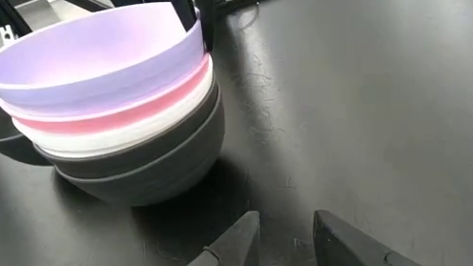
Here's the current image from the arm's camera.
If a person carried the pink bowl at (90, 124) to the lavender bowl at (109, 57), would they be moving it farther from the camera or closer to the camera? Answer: Farther.
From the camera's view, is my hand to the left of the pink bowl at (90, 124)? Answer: No.
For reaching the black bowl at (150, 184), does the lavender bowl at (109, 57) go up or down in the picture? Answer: Down.
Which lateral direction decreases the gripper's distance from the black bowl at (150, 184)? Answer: Left.
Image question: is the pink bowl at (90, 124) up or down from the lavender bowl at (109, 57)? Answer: Down.
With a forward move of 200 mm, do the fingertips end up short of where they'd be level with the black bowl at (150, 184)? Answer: No.
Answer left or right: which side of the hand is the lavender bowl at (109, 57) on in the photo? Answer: Left.
